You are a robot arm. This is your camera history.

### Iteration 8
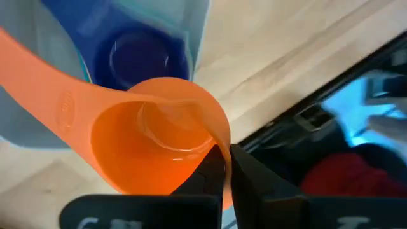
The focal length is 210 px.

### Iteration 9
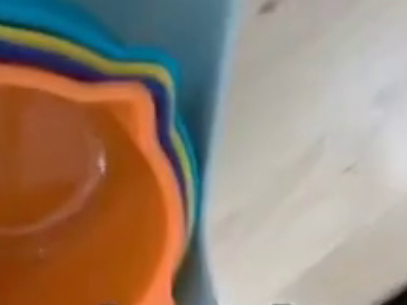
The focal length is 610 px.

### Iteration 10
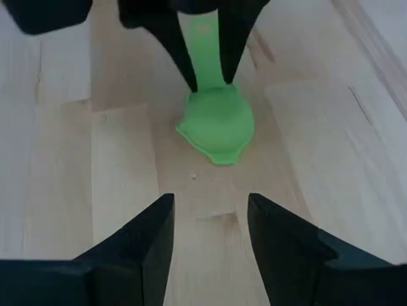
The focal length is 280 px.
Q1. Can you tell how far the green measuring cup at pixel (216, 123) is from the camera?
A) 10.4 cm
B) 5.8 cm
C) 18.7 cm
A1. C

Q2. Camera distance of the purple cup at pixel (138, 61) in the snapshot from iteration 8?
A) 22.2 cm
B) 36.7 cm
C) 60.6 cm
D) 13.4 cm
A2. A

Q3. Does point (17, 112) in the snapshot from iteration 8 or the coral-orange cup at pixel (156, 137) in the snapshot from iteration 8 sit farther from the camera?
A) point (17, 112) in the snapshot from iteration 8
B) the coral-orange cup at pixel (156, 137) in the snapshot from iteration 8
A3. A

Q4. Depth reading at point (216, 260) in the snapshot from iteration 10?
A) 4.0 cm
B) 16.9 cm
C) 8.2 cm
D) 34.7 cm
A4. B

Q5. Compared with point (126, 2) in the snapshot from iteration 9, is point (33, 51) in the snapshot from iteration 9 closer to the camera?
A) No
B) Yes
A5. B

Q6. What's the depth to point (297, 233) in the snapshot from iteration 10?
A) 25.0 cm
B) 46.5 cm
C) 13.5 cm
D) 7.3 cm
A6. D

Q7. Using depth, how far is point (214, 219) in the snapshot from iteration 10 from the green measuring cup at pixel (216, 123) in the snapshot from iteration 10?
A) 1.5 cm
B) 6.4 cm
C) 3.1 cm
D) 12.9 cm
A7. B

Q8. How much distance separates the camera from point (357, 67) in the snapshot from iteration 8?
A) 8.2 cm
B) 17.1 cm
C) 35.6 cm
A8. C

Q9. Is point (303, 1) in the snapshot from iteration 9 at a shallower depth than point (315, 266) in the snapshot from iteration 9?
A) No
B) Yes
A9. B

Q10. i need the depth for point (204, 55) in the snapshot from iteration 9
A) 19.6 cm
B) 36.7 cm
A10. A

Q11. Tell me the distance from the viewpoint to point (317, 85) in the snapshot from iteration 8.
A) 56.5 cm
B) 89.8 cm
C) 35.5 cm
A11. C

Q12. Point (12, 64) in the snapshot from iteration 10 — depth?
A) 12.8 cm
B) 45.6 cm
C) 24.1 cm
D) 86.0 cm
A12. C

